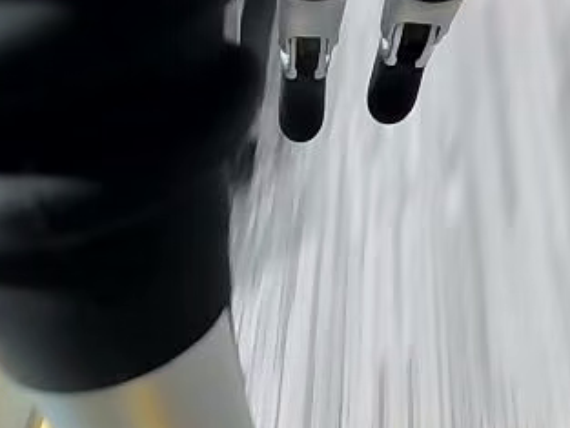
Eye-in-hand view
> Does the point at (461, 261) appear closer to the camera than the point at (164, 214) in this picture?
No
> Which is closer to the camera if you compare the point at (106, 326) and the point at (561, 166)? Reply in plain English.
It looks like the point at (106, 326) is nearer.
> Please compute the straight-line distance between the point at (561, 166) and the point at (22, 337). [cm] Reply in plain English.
Roughly 83.2 cm.
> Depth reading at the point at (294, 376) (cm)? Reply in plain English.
Close to 123.2 cm.
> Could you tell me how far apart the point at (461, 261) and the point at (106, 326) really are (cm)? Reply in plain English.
Estimated: 87.6 cm.
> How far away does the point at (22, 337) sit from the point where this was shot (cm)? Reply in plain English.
Its depth is about 7.1 cm.
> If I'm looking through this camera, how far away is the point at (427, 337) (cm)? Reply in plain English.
Estimated at 89.6 cm.
